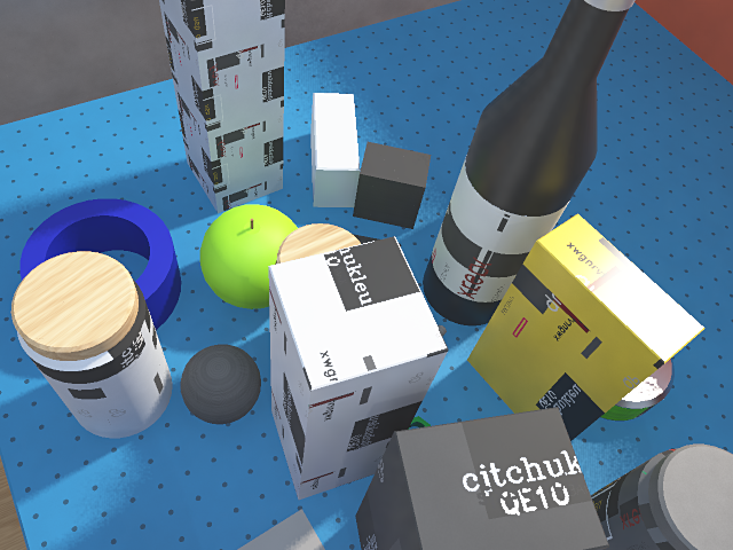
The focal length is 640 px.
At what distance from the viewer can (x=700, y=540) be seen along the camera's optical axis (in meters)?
0.35

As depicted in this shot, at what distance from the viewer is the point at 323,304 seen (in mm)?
303

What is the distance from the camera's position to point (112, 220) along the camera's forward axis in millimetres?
504

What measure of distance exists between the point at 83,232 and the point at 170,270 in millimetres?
87

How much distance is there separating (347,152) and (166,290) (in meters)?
0.20

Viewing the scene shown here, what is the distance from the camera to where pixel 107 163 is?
23.14 inches

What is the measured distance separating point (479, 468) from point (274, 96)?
1.083ft

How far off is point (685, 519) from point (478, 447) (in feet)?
0.48

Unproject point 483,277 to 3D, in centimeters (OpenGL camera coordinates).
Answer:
(8.8, -0.2, -47.7)

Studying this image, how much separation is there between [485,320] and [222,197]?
0.25 meters

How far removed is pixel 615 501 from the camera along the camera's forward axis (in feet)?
1.32

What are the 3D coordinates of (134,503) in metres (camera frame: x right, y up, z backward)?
(-0.159, -0.156, -0.431)

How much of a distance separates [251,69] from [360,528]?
13.08 inches

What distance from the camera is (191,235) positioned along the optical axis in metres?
0.56

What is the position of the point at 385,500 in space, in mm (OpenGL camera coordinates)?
(10, -118, -333)

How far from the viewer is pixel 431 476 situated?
287mm

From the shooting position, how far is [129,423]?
432 millimetres

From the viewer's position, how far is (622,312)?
1.182ft
